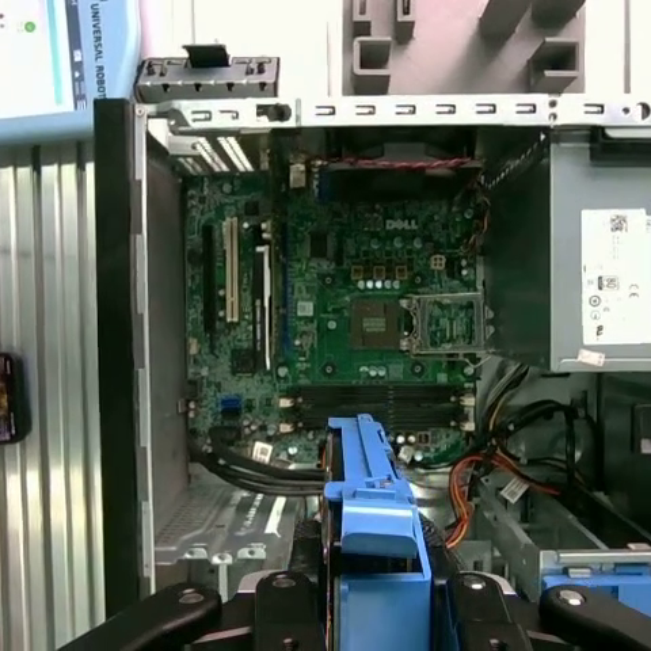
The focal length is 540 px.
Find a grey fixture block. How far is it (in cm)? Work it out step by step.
Location: (555, 64)
Edges: (529, 65), (578, 65)
Span in pixels = 578 − 529 = 49 px
Actual span ≈ 3.8 cm
Distance from the camera = focal length × actual span / span in pixels = 540 × 3.8 / 49 = 41.9 cm
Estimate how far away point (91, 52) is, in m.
0.426
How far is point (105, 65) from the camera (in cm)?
42.5
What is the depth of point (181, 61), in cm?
34.2
